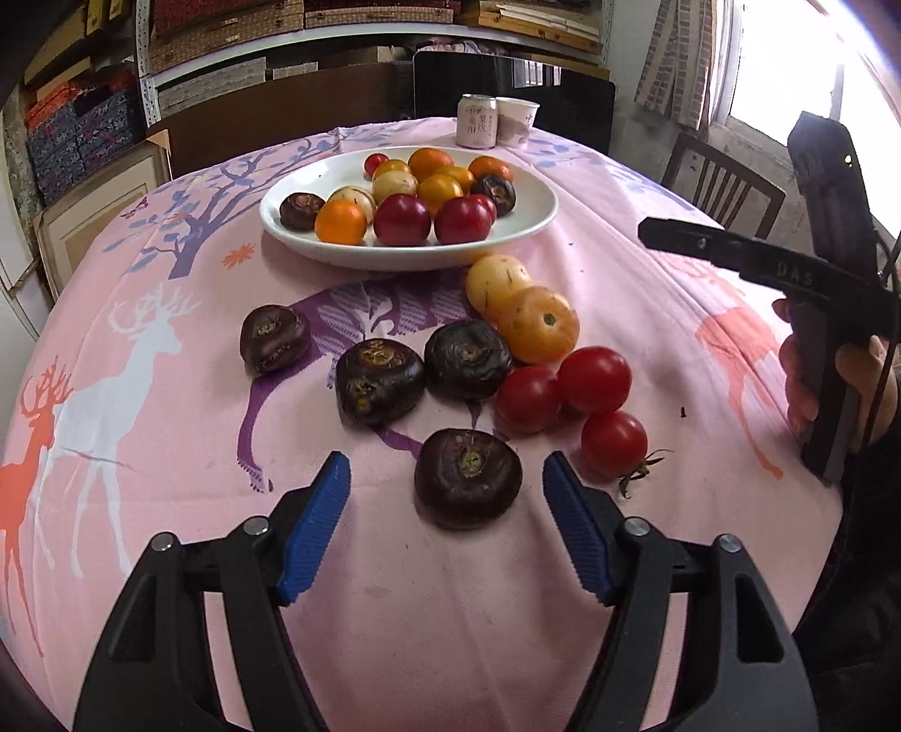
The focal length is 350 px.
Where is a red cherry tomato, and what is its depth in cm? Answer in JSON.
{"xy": [596, 377], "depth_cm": 12.7}
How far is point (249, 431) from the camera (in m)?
0.15
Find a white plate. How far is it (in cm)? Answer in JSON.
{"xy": [414, 258], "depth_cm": 19.1}
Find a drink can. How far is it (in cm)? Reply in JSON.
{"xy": [477, 112], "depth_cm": 41.6}
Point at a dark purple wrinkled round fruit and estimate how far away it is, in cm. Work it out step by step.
Pixel: (467, 478)
Edges: (414, 476), (521, 482)
Size in pixels = √((521 − 414)² + (482 − 476)²) = 107 px
Real size ≈ 4.0 cm
Distance = focal length × real size / size in pixels = 350 × 4.0 / 107 = 13.1 cm
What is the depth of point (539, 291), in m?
0.17
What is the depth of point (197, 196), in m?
0.35
